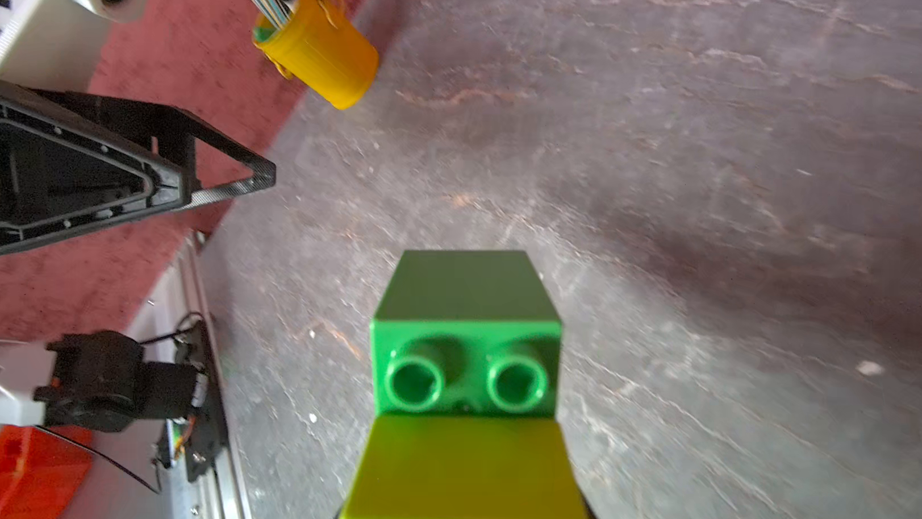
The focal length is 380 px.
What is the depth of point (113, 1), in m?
0.197
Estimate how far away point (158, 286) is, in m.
0.691
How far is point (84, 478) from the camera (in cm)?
62.1
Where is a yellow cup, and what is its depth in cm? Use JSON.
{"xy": [326, 56], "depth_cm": 45.1}
